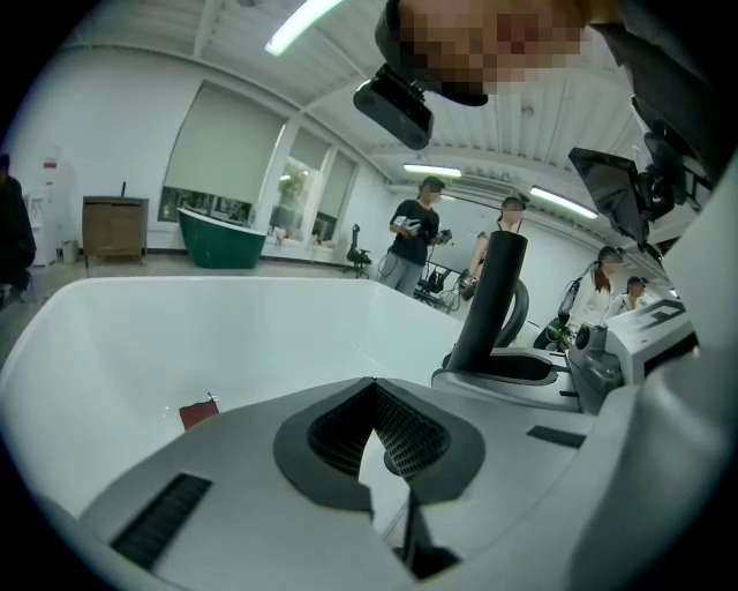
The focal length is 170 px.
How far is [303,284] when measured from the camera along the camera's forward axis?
2.386 feet

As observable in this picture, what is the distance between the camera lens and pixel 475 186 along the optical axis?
111.85 inches

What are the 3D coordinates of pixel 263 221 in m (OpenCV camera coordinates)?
(-1.836, -1.237, 2.555)

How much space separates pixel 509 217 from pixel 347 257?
3183 millimetres

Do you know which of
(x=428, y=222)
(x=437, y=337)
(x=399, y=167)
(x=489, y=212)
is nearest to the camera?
(x=437, y=337)

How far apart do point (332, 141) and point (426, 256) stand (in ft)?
10.411

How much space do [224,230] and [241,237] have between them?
0.240 metres

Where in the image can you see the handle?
(495, 294)

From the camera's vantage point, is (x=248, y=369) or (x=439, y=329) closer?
(x=248, y=369)

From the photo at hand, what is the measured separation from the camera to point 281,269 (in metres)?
2.636

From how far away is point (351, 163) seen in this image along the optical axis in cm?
335.5

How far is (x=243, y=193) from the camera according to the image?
7.213 feet

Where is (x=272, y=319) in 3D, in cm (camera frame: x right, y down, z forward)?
(-39.2, 10.3, 63.2)

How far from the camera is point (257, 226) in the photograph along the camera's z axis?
8.262ft

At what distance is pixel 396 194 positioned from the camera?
4.447 meters

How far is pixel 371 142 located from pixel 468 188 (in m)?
2.202

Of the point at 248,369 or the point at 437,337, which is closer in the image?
the point at 248,369

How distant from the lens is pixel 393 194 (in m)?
4.522
